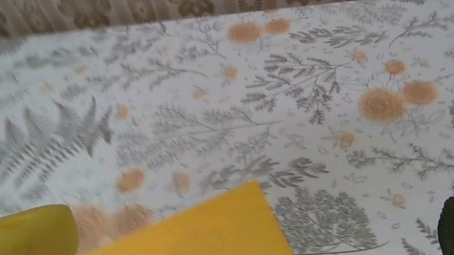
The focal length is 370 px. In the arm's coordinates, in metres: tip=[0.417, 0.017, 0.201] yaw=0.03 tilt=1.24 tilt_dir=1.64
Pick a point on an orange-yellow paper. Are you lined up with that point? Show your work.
Orange-yellow paper: at (222, 253)
Going straight down, the gripper lands: below the image
Gap right in the image ≈ -0.046 m
Gap up in the image ≈ 0.063 m
Image right, in the arm's axes = (cos(yaw), sin(yaw)) = (cos(0.03), sin(0.03)) = (1.000, 0.030)
Image up, in the arm's axes = (-sin(yaw), cos(yaw)) = (-0.030, 1.000)
Move = gap right · image right + gap up · image up = -0.046 · (1.000, 0.030) + 0.063 · (-0.030, 1.000) = (-0.048, 0.062) m
Goal = tip + move = (0.417, 0.017) + (-0.048, 0.062) = (0.369, 0.079) m
Length of the move = √((-0.048)² + 0.062²) = 0.078 m
Lined up (within 0.02 m)? 0.078 ≥ 0.02, so no
